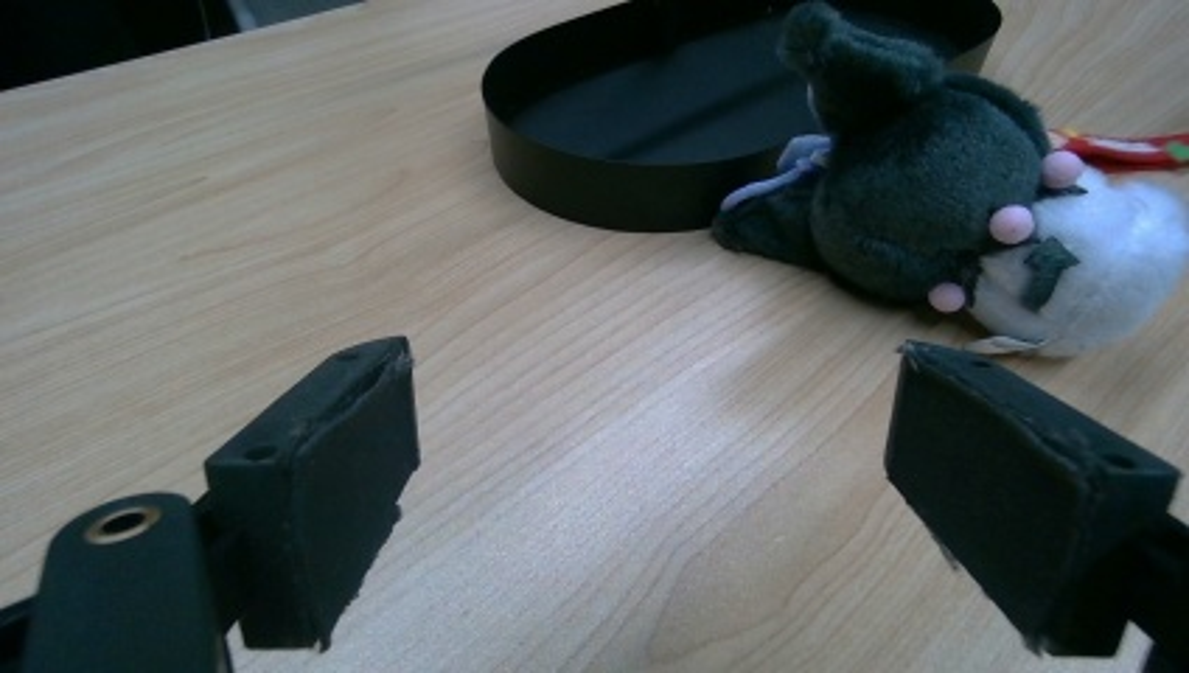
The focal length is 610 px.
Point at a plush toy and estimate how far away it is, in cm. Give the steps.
Position in the image: (926, 203)
Endpoints: (921, 301), (1006, 91)
Span in pixels = √((1006 − 921)² + (301 − 91)²) = 227 px
Real span ≈ 6.3 cm
Depth = focal length × real span ÷ span in pixels = 610 × 6.3 ÷ 227 = 16.9 cm
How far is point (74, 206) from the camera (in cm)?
26.6
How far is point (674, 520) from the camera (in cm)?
15.9
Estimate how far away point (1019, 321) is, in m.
0.179
